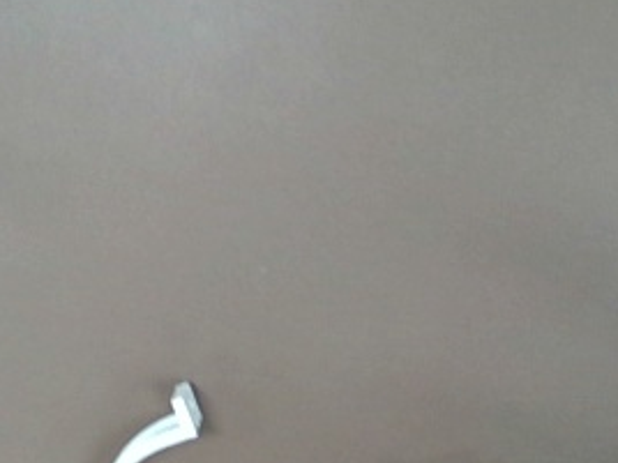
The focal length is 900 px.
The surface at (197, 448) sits 0.54 m from the camera.
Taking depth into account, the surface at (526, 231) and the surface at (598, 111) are 0.07 m apart.
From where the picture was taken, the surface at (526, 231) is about 0.50 m away.
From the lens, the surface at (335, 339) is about 0.52 m away.
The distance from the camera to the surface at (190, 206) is 0.52 m.
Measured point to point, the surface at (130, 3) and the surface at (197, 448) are 0.26 m apart.
